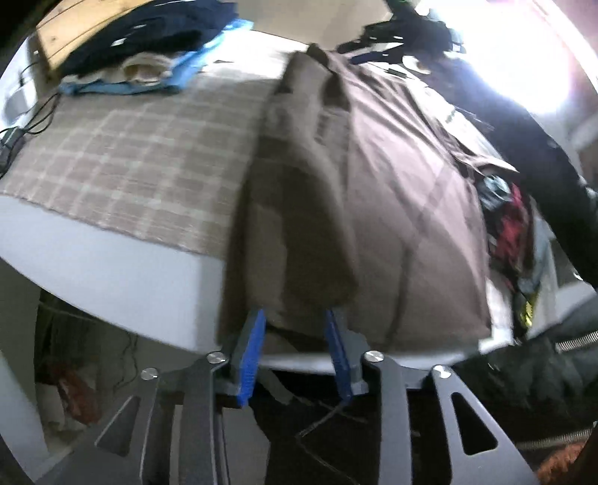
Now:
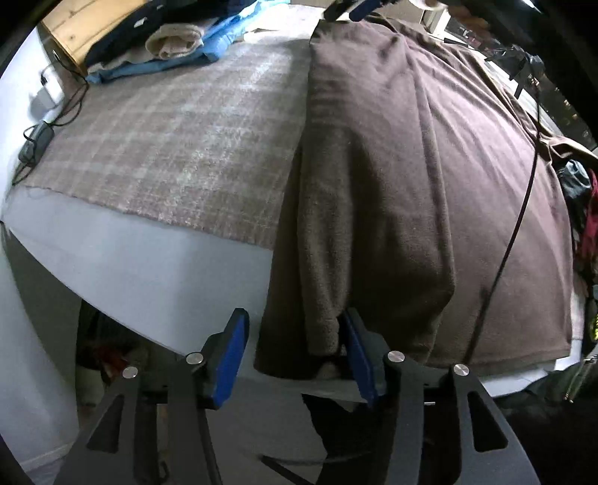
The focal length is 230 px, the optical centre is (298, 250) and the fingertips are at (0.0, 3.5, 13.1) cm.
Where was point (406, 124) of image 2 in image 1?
[330, 158]
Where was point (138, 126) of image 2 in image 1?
[111, 150]
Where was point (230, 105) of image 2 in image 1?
[192, 139]
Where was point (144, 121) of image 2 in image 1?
[116, 145]
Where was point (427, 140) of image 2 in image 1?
[345, 173]
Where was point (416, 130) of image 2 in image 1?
[338, 163]
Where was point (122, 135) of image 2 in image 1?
[96, 156]
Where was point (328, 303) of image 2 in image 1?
[267, 302]
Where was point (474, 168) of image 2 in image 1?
[383, 192]
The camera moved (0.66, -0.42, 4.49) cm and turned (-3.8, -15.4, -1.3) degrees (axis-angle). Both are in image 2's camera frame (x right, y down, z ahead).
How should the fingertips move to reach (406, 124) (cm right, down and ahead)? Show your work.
Same point in image 1: (330, 158)
Lens distortion: too large to triangulate
Estimated depth ≈ 13.6 cm
Right of the camera ≈ 7.9 cm
Down from the camera ≈ -9.2 cm
From the fingertips = (right, down, depth) − fingertips = (7.9, -9.2, 13.6) − (0.0, 3.5, 13.1) = (7.9, -12.7, 0.5) cm
Is that point where the fingertips would close? no
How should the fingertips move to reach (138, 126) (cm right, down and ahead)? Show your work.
Same point in image 1: (111, 150)
Lens distortion: too large to triangulate
Estimated depth ≈ 14.4 cm
Right of the camera ≈ -14.2 cm
Down from the camera ≈ -10.9 cm
From the fingertips = (right, down, depth) − fingertips = (-14.2, -10.9, 14.4) − (0.0, 3.5, 13.1) = (-14.2, -14.4, 1.3) cm
Is that point where the fingertips would close? no
